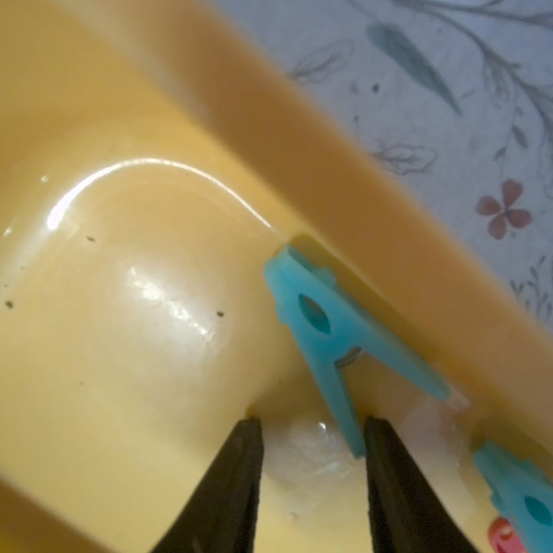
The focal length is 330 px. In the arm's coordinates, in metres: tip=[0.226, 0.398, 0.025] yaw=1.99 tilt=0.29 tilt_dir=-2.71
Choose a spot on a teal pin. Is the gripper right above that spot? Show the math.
Teal pin: pixel (334, 341)
Going straight down, the gripper lands at: (313, 433)
Gap right in the image ≈ 0.005 m
Gap up in the image ≈ 0.033 m
Image right, in the arm's axes = (cos(yaw), sin(yaw)) = (cos(1.99), sin(1.99)) = (-0.407, 0.913)
Image up, in the arm's axes = (-sin(yaw), cos(yaw)) = (-0.913, -0.407)
Move = gap right * image right + gap up * image up = 0.005 * (-0.407, 0.913) + 0.033 * (-0.913, -0.407) = (-0.032, -0.009) m
Goal = tip + move = (0.226, 0.398) + (-0.032, -0.009) = (0.194, 0.389) m
Length of the move = sqrt((-0.032)^2 + (-0.009)^2) = 0.033 m
Lined up (within 0.02 m)? 0.033 >= 0.02, so no
